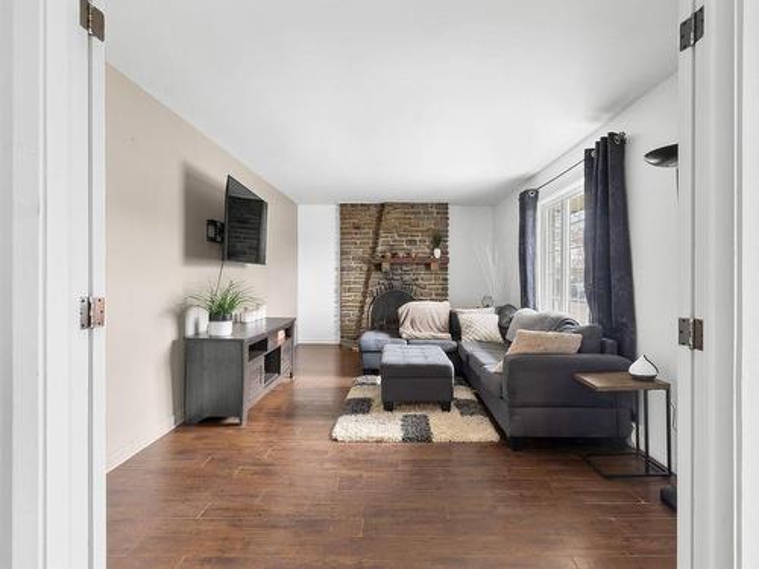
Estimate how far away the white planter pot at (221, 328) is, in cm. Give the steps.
Endpoints: (207, 329), (233, 329)
Actual size ≈ 20.1 cm
Size in pixels = 233 − 207 = 26 px
Focal length ≈ 450 px
Distance from the camera = focal length × actual size ÷ size in pixels = 450 × 20.1 ÷ 26 = 347.9 cm
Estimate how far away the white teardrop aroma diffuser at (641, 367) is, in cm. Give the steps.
Endpoints: (635, 359), (655, 379)
Actual size ≈ 16.2 cm
Size in pixels = √((655 − 635)² + (379 − 359)²) = 28 px
Distance from the camera = focal length × actual size ÷ size in pixels = 450 × 16.2 ÷ 28 = 260.4 cm
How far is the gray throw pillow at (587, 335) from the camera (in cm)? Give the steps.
Endpoints: (560, 331), (602, 331)
Actual size ≈ 30.2 cm
Size in pixels = 602 − 560 = 42 px
Distance from the camera = focal length × actual size ÷ size in pixels = 450 × 30.2 ÷ 42 = 323.6 cm
